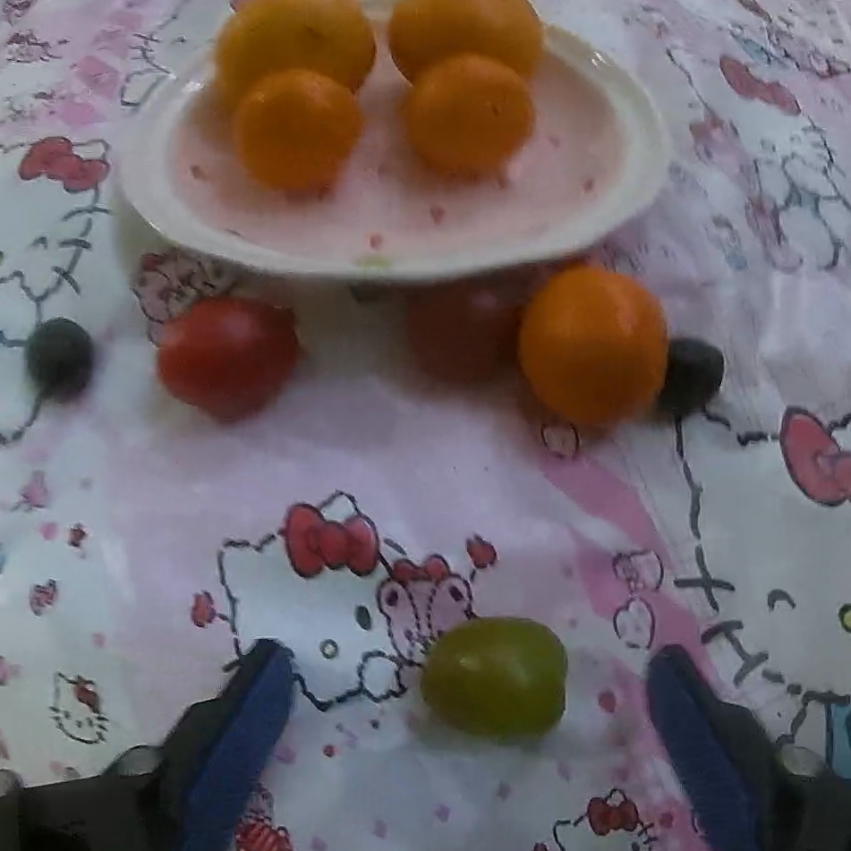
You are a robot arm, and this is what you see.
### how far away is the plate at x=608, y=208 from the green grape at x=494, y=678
About 13.6 cm, straight-line.

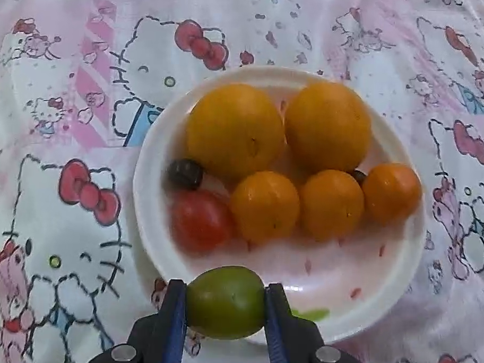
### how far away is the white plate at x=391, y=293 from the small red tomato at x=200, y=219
About 12.7 cm, straight-line.

